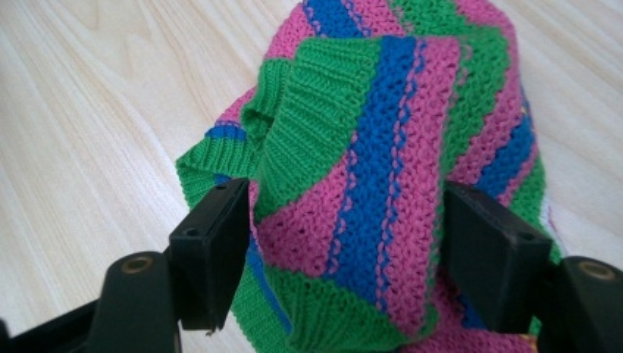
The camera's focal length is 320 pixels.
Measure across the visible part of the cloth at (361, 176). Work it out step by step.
Real size: about 14.1 cm
Endpoints: (179, 176), (544, 176)
Size in the image = 544 - 179 = 365 px
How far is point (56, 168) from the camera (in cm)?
17.5
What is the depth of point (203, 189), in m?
0.145
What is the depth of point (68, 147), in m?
0.176
